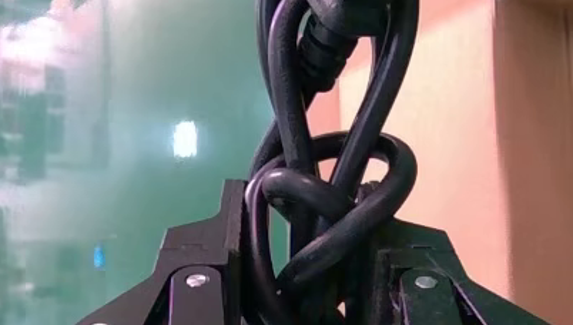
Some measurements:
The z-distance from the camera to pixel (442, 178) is 351 mm.
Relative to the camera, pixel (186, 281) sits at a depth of 118 mm.
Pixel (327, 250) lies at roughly 136 mm from the camera.
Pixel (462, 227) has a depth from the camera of 335 mm.
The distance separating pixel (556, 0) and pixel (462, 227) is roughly 124 mm.
